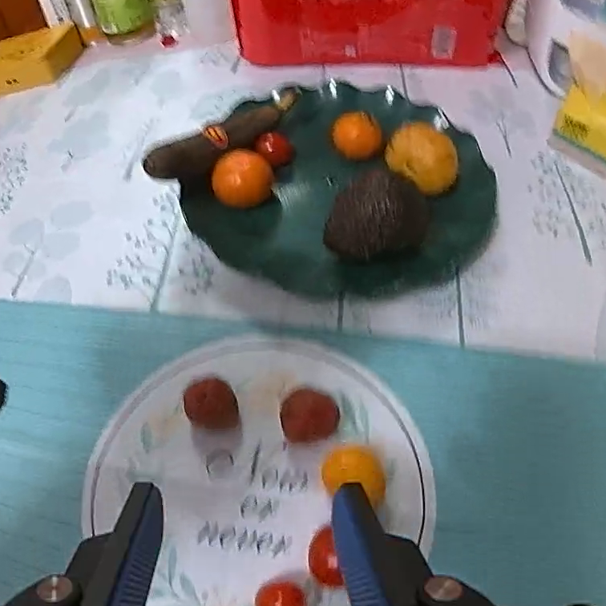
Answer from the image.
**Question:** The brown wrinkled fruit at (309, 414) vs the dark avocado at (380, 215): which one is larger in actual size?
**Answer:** dark avocado

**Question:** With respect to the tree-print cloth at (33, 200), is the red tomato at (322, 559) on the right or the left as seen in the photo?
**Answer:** right

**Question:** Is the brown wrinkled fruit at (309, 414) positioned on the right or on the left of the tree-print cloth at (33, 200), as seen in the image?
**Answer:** right

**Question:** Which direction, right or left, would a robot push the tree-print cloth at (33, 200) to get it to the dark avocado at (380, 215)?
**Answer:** right

